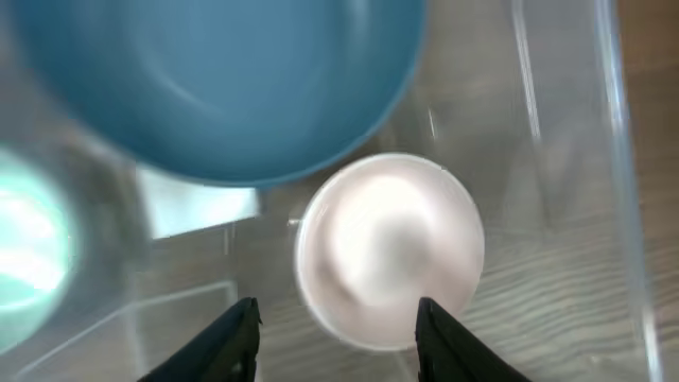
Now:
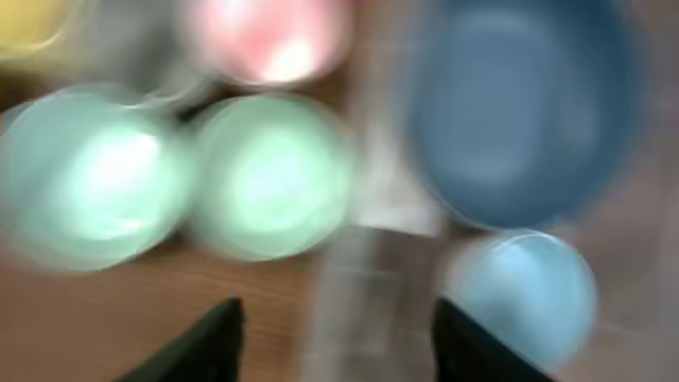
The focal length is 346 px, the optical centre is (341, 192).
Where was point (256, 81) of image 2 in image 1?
out of view
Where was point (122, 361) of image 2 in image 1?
out of view
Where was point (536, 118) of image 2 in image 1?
[322, 16]
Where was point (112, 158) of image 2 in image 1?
out of view
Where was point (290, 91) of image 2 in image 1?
out of view
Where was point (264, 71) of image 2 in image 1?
out of view
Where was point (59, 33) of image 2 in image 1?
out of view
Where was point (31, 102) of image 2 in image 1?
out of view
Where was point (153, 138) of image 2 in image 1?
out of view
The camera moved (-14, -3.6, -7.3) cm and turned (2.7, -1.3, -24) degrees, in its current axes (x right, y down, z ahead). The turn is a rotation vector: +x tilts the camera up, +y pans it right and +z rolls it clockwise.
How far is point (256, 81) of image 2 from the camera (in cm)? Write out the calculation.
Same point in image 1: out of view, so can't triangulate
Depth by eye: about 22.1 cm
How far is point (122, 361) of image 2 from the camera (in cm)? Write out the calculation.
Same point in image 1: out of view, so can't triangulate
Depth by eye: about 28.3 cm
